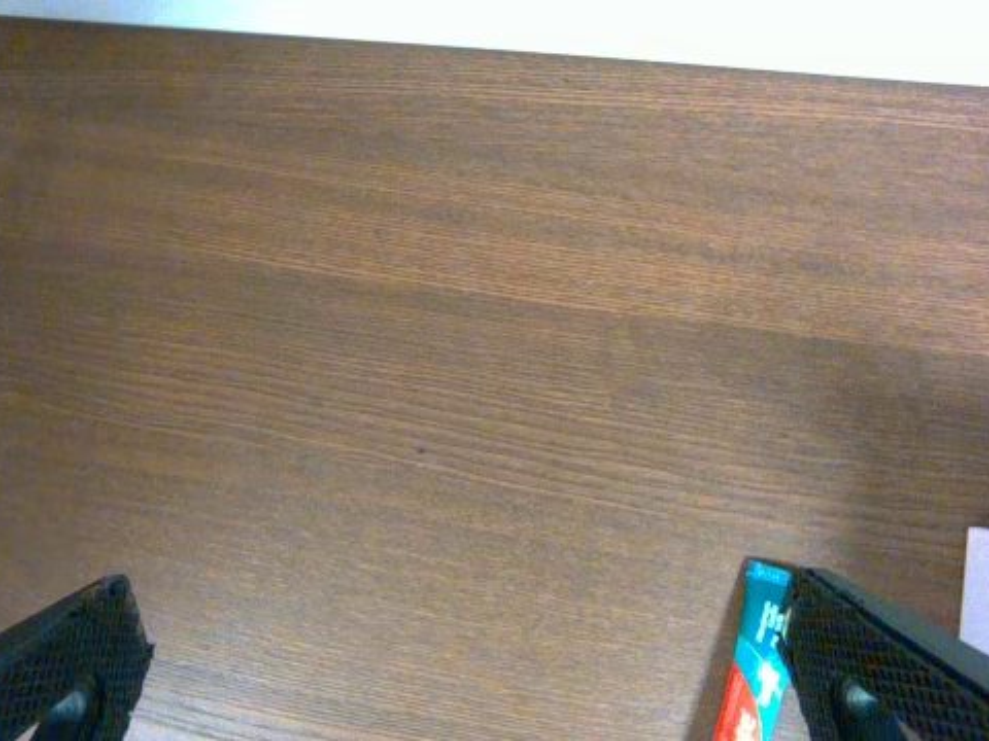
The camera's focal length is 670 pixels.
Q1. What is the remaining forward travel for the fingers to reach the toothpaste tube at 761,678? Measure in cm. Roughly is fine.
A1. The toothpaste tube at 761,678: 15cm.

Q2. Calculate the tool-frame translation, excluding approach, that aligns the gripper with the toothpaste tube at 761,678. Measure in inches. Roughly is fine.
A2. You'd move 6in to the right and 8in down.

